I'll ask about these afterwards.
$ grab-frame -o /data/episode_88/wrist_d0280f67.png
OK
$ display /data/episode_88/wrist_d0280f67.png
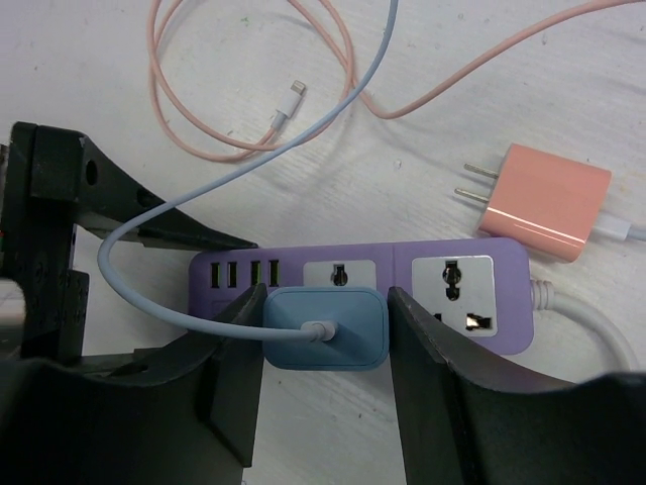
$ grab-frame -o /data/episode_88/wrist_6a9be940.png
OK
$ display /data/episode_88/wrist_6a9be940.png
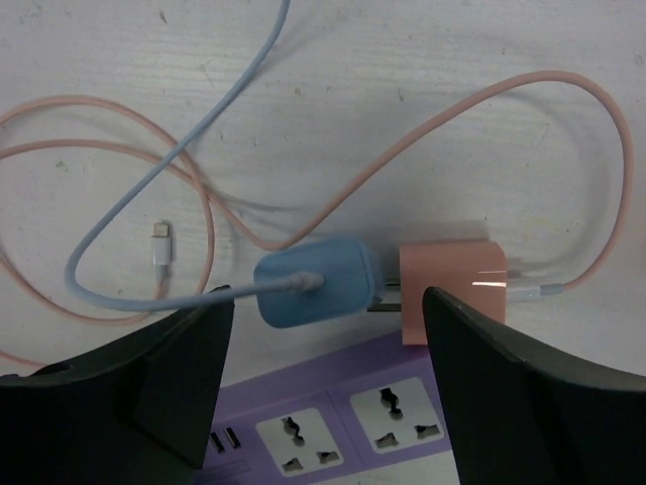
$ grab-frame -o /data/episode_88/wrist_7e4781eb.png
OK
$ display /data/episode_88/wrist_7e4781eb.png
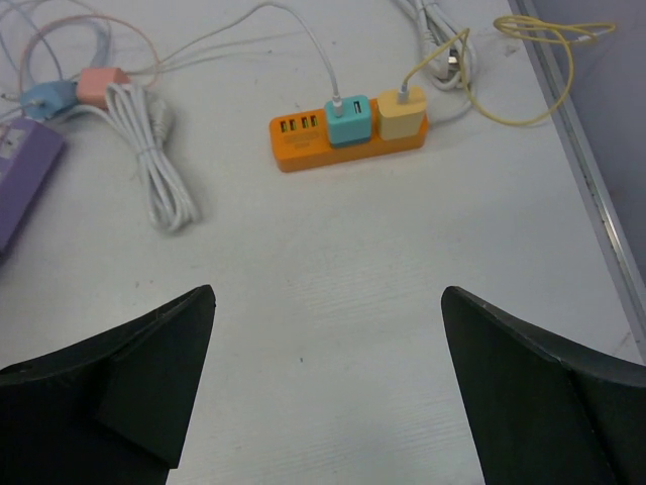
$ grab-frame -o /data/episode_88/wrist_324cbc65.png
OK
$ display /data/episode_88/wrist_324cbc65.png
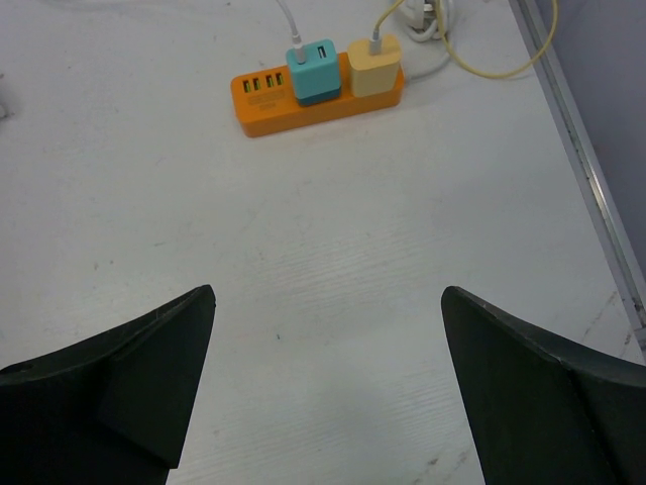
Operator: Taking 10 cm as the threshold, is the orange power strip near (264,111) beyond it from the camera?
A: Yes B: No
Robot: A
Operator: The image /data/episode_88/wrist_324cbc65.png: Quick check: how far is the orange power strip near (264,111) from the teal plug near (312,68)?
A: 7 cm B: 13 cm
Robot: A
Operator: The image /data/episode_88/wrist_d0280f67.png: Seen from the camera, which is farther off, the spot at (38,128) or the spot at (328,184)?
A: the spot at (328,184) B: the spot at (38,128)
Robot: A
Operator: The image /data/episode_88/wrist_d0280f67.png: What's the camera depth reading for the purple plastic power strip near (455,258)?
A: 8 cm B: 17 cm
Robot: B
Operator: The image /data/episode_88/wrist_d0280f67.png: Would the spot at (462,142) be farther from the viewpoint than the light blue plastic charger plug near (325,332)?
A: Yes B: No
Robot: A
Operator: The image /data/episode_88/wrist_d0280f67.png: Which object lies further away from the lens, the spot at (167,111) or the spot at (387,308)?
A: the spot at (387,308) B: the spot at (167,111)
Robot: B
